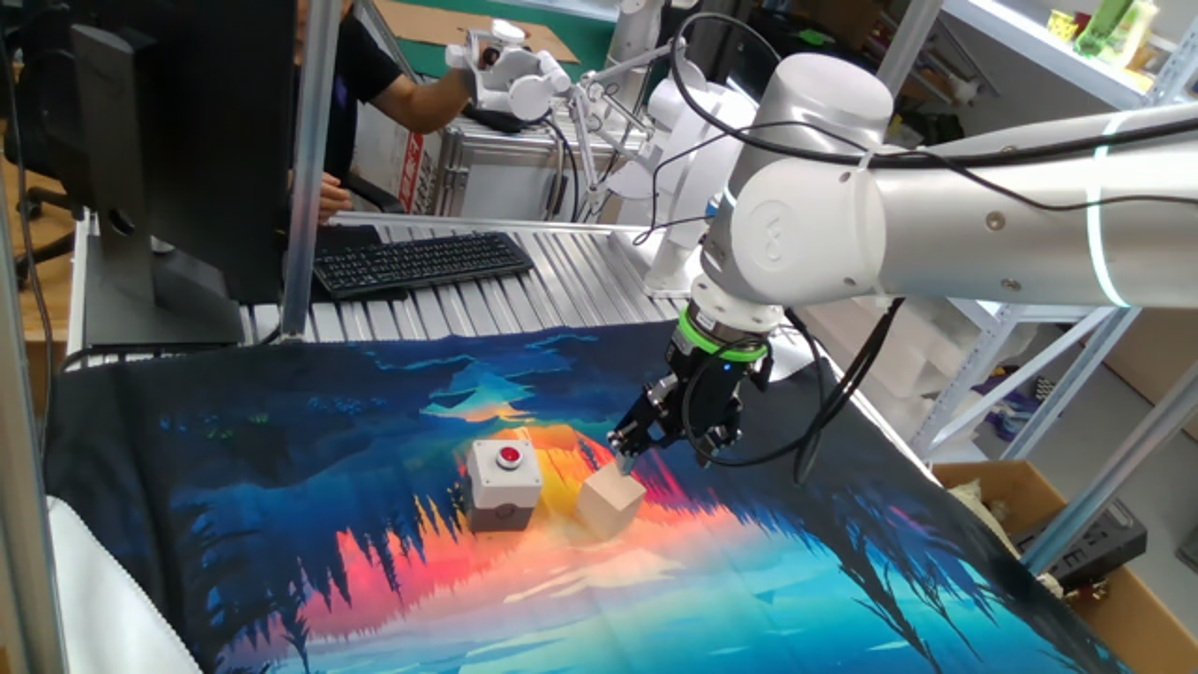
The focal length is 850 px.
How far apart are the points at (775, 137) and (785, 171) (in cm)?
13.6
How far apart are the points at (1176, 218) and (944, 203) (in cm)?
11.2
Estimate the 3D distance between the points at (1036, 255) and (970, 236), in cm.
3.5
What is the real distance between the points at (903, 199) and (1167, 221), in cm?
13.4
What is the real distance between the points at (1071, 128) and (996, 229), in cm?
6.1
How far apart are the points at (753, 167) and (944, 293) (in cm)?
24.3
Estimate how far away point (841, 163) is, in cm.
53.0
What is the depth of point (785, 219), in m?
0.55
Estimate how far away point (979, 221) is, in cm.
45.0
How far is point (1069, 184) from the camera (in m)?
0.41
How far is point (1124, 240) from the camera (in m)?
0.40
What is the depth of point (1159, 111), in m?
0.41
